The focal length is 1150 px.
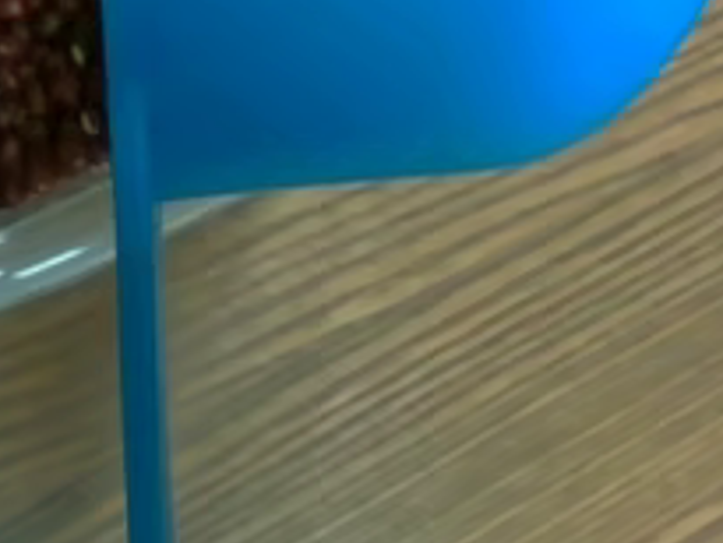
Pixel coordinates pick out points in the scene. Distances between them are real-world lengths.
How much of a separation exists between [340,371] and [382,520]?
0.040m

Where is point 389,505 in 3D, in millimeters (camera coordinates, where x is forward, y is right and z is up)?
(293, 6, -60)

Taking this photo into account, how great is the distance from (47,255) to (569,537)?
18.0 cm

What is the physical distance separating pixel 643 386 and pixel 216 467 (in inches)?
4.72

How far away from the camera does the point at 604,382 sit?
1.034 feet

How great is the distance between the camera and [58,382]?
258 millimetres

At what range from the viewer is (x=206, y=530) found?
10.79 inches

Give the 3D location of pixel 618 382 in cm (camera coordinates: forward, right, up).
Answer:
(31.7, 6.7, -3.0)

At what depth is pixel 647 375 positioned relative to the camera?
0.320 meters

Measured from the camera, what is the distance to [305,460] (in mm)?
283

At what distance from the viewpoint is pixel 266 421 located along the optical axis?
279 mm

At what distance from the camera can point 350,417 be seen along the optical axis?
28.7 cm

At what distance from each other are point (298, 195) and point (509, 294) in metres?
0.063

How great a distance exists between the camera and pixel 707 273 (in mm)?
326

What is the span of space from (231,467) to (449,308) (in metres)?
0.069

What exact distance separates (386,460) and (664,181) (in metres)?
0.106

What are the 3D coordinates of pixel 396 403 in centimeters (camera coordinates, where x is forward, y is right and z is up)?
(29.2, 0.8, -3.4)

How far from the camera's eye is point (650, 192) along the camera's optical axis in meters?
0.318
